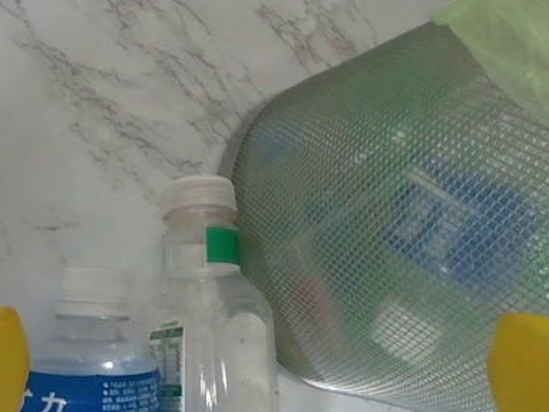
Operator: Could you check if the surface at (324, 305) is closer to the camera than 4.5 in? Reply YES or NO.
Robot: NO
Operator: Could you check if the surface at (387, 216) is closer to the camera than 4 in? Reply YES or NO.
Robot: NO
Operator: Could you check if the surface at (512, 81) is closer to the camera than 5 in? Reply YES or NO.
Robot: NO
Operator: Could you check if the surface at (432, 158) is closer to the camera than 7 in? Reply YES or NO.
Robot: NO
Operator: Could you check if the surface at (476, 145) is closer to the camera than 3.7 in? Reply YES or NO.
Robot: NO
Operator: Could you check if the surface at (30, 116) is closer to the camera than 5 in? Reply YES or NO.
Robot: NO
